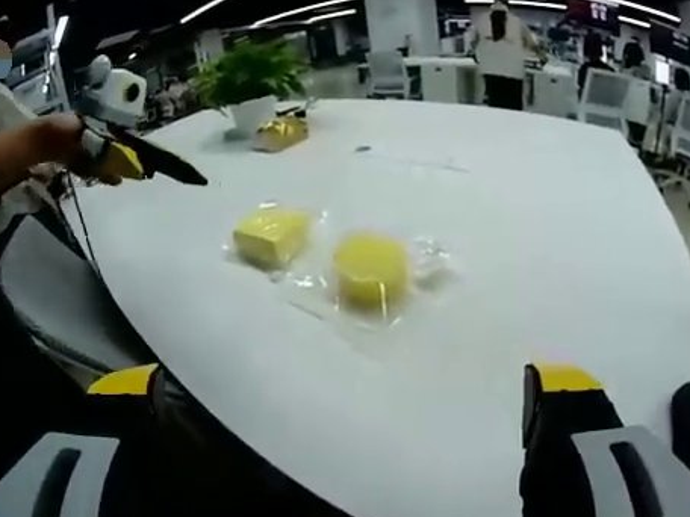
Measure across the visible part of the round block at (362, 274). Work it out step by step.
Physical size: about 7.8 cm
Opposite edges: (335, 274), (410, 274)
Size in the image = 410 - 335 = 75 px
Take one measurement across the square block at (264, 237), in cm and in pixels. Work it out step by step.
Physical size: about 9.8 cm
Opposite edges: (233, 233), (305, 244)
Size in the image = sqrt((305 - 233)^2 + (244 - 233)^2) = 73 px
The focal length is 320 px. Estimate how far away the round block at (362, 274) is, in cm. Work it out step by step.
Distance = focal length * physical size / size in the image = 320 * 7.8 / 75 = 33.3 cm
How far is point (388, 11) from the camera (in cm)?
452.3
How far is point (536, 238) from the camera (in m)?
0.373
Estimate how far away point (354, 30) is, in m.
4.935
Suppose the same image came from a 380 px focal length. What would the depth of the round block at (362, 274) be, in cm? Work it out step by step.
Distance = focal length * physical size / size in the image = 380 * 7.8 / 75 = 39.5 cm
